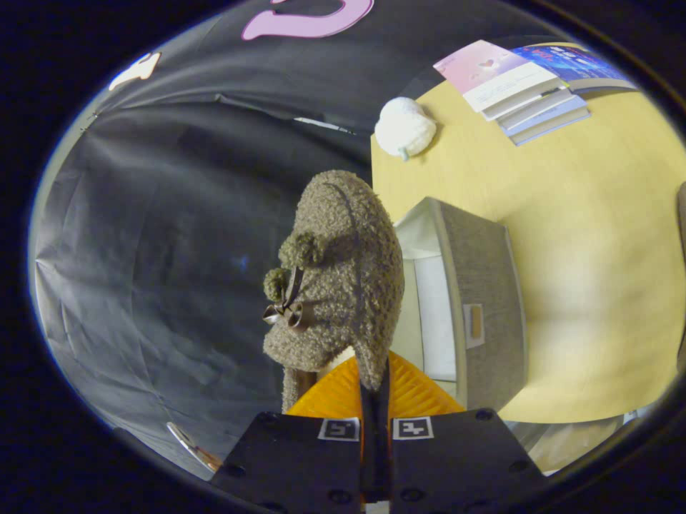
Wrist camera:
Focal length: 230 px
Checking: how far is pixel (321, 397) from my camera right now? approx. 0.089 meters
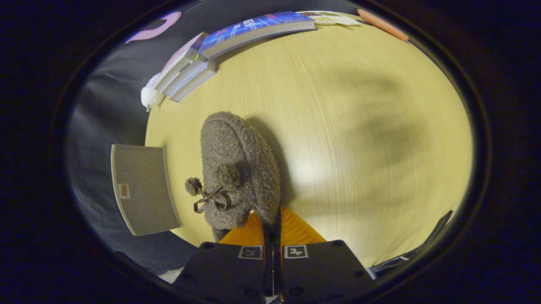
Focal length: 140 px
Checking: how far is pixel (337, 105) from my camera right now? approx. 0.151 meters
